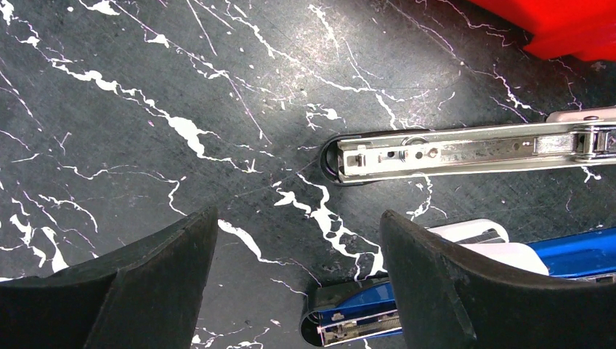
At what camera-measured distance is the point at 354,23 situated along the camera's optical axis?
17.4 cm

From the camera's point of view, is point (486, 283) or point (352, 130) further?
point (352, 130)

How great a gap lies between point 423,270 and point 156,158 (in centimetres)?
15.9

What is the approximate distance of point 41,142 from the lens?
0.184m

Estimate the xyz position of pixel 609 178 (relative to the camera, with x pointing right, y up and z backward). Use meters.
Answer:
(0.190, -0.001, -0.192)

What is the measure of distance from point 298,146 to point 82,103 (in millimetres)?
128

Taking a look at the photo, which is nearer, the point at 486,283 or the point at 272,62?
the point at 486,283

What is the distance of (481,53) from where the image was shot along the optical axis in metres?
0.178

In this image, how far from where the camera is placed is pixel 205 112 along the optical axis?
18.2 cm

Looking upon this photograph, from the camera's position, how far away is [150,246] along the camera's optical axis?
0.312ft

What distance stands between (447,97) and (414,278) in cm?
12.1

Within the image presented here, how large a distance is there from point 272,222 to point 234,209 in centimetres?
2.5

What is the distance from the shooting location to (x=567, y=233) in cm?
19.8

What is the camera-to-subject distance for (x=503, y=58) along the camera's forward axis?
0.178 metres

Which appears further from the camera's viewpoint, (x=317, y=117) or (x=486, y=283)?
(x=317, y=117)

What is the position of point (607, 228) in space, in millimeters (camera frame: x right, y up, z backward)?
(195, -33, -198)

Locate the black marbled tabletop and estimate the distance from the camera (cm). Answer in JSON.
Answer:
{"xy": [145, 87], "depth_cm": 17.9}

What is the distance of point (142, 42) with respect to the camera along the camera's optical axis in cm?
17.5
